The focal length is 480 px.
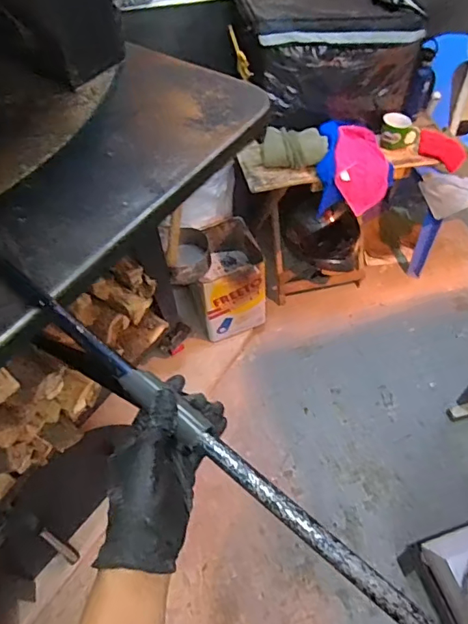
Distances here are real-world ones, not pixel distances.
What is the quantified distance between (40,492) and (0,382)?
429 mm

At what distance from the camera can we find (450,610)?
1.171 metres

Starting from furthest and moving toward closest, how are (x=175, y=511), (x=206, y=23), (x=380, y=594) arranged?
(x=206, y=23), (x=175, y=511), (x=380, y=594)

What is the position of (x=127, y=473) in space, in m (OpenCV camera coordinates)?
(-0.083, 0.127, 0.395)

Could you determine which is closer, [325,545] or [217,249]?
[325,545]

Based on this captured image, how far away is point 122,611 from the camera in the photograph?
36.8 cm

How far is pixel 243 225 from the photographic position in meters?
1.681

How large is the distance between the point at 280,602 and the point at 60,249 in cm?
121.8

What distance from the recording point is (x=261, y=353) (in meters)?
1.763

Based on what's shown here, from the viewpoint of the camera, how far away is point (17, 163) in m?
0.687

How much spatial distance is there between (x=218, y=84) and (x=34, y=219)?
38.9cm

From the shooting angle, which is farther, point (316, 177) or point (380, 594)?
point (316, 177)

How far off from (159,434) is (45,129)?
0.541m

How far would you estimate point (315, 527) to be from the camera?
39.6cm

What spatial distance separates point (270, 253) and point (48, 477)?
1.065 m

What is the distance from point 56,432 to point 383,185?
1.138 meters

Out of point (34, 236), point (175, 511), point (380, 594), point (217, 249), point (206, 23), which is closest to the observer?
point (380, 594)

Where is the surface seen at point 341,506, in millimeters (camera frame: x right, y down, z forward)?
(333, 596, 1501)

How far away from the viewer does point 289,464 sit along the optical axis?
1590 mm

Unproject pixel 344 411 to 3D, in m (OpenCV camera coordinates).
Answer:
(0.381, 0.343, 1.663)

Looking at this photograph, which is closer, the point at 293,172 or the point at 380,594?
the point at 380,594

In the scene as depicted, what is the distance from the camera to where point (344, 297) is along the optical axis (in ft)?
6.263

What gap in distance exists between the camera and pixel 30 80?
84.3 cm
